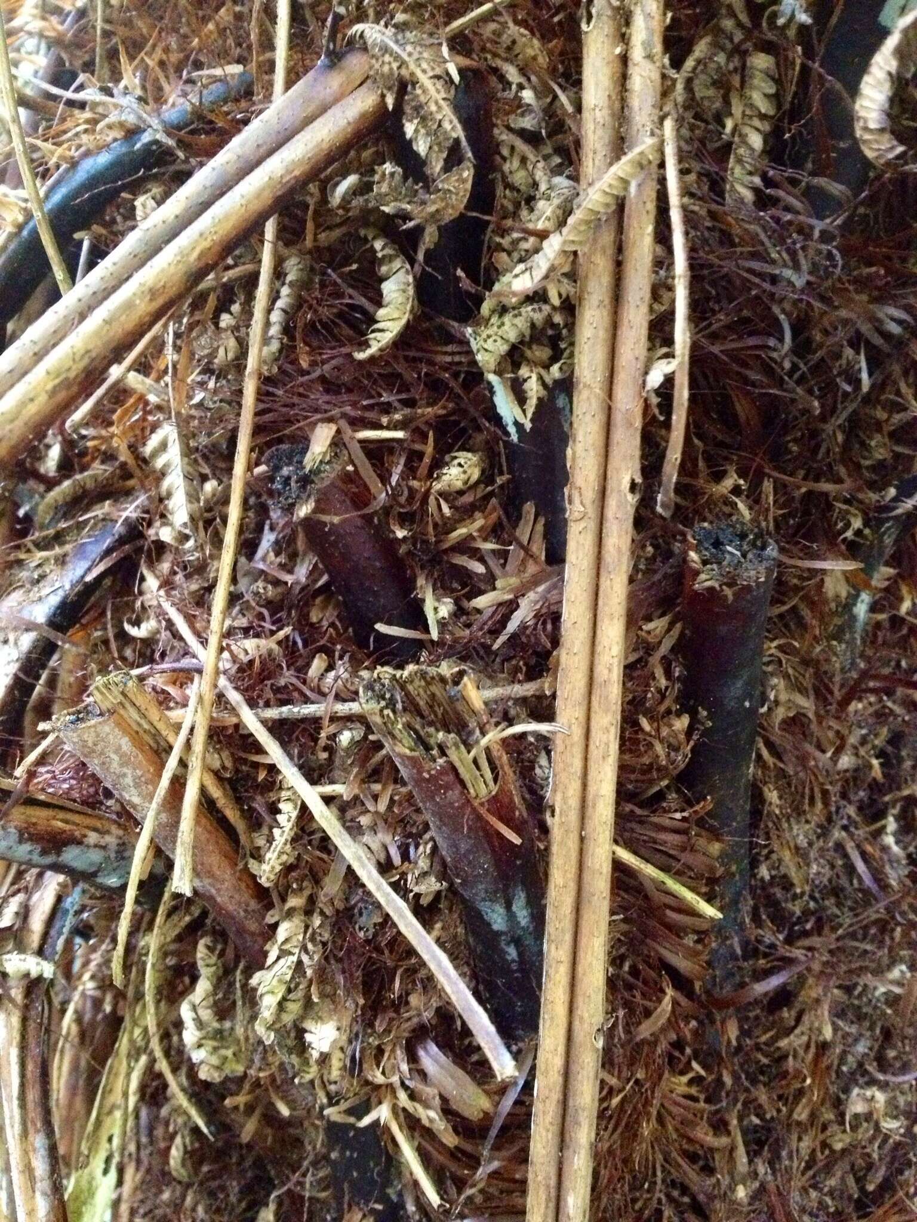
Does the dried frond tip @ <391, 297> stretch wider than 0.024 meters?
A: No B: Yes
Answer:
A
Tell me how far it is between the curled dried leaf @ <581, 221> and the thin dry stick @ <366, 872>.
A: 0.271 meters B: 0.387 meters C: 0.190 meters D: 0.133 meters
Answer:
C
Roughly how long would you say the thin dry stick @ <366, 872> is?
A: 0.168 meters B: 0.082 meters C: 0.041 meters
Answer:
A
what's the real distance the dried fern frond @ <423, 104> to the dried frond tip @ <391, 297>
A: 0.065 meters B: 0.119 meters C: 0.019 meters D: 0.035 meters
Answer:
A
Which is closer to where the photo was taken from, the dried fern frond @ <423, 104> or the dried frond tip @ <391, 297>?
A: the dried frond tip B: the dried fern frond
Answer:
B
